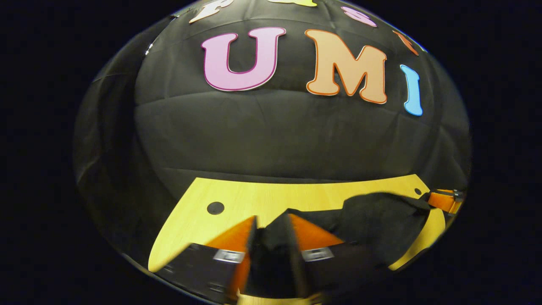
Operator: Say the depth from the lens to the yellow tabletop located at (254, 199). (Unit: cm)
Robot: 38.4
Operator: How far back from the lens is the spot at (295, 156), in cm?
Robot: 47.3
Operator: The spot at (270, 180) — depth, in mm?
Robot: 497
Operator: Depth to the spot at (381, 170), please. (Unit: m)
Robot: 0.465
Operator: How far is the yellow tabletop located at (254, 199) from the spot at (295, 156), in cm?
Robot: 22.0
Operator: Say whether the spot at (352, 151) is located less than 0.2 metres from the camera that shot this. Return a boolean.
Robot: false
